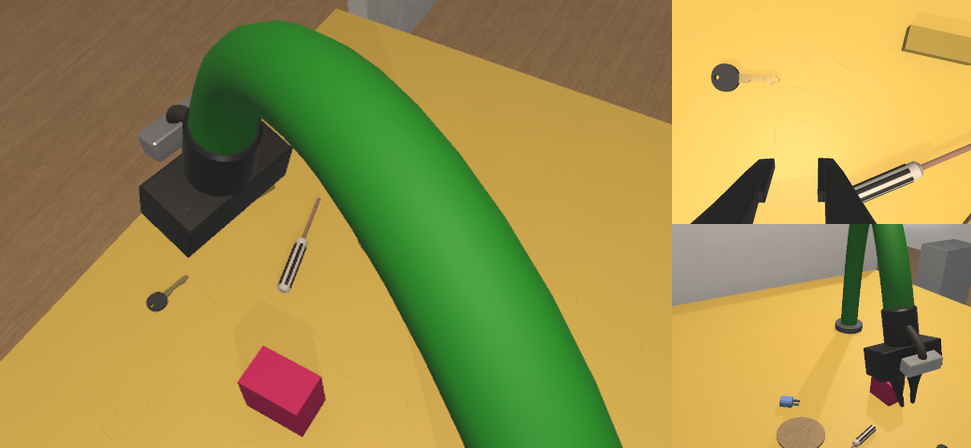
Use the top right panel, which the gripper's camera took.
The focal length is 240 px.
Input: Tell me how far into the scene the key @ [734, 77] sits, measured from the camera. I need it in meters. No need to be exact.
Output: roughly 0.19 meters
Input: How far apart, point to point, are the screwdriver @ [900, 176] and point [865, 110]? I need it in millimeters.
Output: roughly 58 millimeters
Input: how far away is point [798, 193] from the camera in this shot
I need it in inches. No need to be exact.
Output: roughly 8 inches
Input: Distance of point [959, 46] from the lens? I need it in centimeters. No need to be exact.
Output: roughly 18 centimeters
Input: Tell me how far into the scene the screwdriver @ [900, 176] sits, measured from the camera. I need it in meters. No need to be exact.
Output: roughly 0.18 meters
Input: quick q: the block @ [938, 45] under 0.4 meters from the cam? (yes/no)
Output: yes
